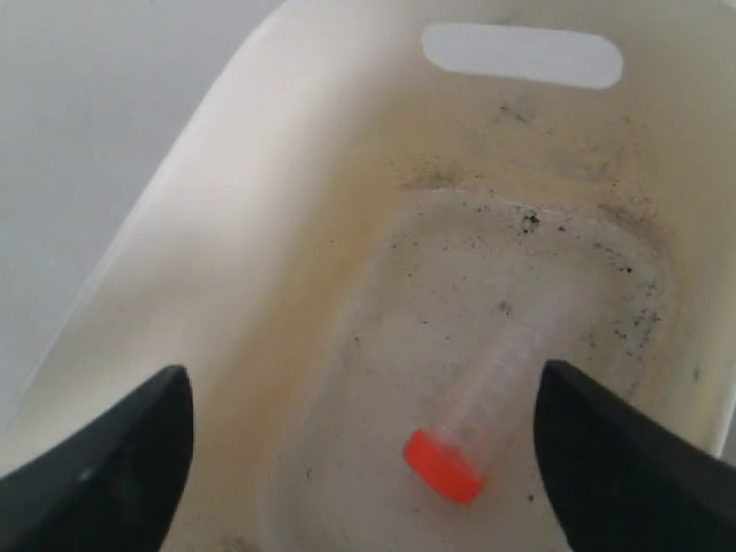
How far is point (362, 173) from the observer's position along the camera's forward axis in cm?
29.1

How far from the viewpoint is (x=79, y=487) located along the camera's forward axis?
0.239 ft

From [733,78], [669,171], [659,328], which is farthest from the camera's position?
[659,328]

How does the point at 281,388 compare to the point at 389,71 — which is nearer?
the point at 389,71

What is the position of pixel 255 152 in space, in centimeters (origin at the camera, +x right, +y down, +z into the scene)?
(-4.4, -4.0, 22.8)

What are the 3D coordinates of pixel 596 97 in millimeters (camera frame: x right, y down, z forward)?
(85, -57, 212)

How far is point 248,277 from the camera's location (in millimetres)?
248

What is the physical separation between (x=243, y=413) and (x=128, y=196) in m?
0.21

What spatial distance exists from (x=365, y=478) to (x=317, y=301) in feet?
0.29

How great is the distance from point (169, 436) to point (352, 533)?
0.618 ft

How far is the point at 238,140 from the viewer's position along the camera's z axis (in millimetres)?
220

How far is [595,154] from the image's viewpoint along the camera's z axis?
0.24m

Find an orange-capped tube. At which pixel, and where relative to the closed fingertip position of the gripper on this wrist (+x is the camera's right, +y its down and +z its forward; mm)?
(483, 403), offset (55, 38, 142)

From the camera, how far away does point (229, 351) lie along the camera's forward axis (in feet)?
0.82

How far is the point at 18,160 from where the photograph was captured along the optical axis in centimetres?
47.6

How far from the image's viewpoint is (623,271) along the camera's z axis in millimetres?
266

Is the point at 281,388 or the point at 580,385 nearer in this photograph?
the point at 580,385

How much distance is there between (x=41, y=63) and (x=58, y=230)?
8.23 inches
